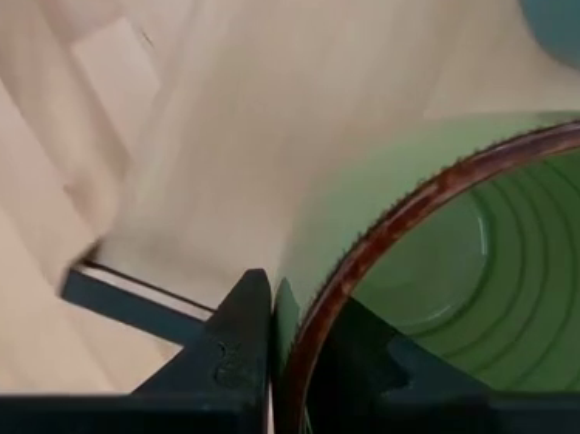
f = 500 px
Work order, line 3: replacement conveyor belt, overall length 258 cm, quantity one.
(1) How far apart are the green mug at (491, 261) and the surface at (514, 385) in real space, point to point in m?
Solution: about 0.039 metres
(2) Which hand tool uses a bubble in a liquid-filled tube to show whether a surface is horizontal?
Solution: A spirit level.
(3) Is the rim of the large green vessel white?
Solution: No, it is brown.
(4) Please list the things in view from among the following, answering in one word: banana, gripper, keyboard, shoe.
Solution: Gripper
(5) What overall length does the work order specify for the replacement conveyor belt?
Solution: The specified overall length is 258 cm.
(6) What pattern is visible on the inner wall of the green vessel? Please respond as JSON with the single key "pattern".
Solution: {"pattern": "curved concentric rings"}
